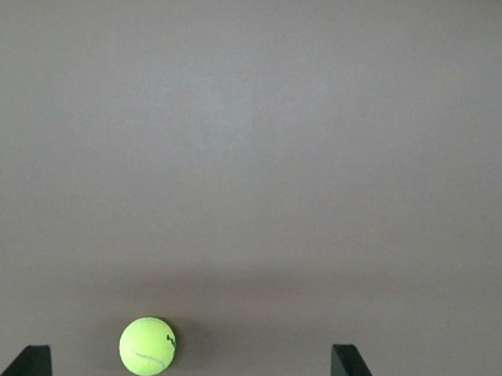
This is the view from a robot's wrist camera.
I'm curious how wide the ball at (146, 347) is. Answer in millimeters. Roughly 64 millimeters.
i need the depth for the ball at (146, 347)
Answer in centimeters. Roughly 52.3 centimeters.
